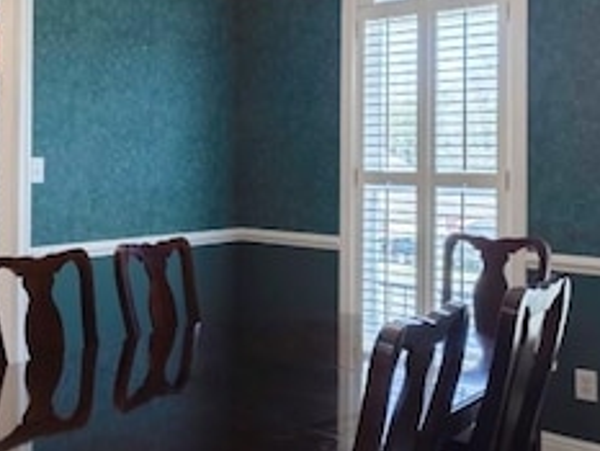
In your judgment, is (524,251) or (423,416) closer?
(423,416)

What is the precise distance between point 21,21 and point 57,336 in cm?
161

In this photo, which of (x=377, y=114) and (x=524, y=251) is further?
(x=377, y=114)

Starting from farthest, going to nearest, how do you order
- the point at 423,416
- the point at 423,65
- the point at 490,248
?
the point at 423,65, the point at 490,248, the point at 423,416

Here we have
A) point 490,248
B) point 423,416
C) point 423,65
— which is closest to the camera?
point 423,416

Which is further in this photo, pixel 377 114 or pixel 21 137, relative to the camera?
pixel 377 114

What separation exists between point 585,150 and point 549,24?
0.58m

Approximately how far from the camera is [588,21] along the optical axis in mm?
3639

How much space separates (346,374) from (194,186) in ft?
7.55

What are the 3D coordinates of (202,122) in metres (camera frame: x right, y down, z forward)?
(-0.57, -0.59, 4.48)

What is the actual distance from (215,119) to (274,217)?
66 cm

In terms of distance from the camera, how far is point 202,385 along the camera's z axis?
7.24 ft

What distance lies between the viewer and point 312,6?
173 inches

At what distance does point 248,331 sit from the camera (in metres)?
2.90

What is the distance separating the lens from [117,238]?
4.01m

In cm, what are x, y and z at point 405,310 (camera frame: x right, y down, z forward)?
(49, 41, 417)

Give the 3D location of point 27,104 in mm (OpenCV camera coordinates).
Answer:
(-1249, -551, 3479)

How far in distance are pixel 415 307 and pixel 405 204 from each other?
0.51 metres

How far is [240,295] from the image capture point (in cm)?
478

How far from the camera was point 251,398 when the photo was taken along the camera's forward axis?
2.11 meters

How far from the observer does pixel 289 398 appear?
2121 mm

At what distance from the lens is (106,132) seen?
3910mm

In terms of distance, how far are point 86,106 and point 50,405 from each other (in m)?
2.14
